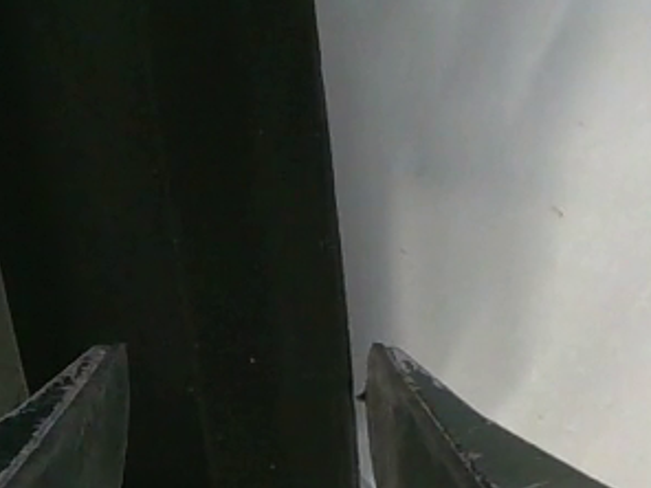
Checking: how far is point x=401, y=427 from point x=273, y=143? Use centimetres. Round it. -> roughly 9 cm
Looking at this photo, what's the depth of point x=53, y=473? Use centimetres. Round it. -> roughly 9 cm
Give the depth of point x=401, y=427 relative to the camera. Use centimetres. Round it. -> roughly 12 cm
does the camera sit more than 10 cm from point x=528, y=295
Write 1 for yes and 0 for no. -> 1
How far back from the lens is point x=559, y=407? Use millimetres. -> roughly 193 mm
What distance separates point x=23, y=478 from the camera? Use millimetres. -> roughly 85 mm
